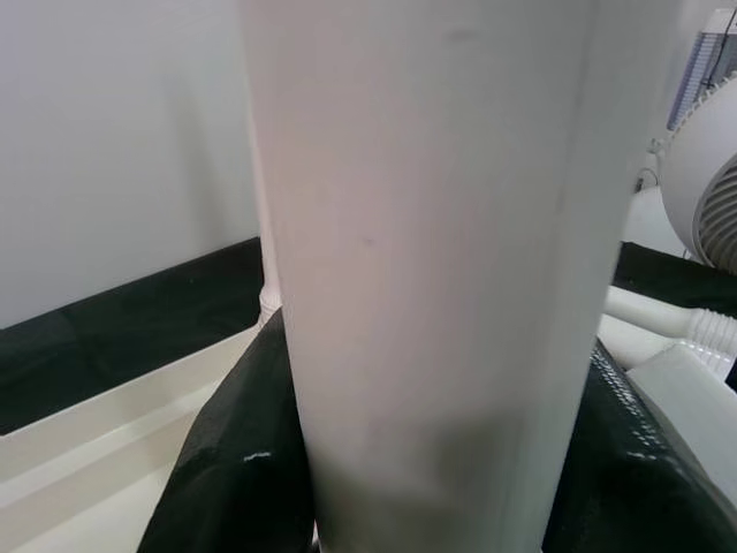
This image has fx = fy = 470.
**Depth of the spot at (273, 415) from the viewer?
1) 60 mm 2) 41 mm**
1

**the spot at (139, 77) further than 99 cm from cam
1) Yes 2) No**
2

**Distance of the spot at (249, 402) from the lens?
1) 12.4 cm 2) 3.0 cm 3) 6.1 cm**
3

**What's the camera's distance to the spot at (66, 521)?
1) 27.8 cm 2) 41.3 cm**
1

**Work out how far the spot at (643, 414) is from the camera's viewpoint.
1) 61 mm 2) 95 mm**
1

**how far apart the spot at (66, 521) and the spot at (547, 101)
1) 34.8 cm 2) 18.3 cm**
1

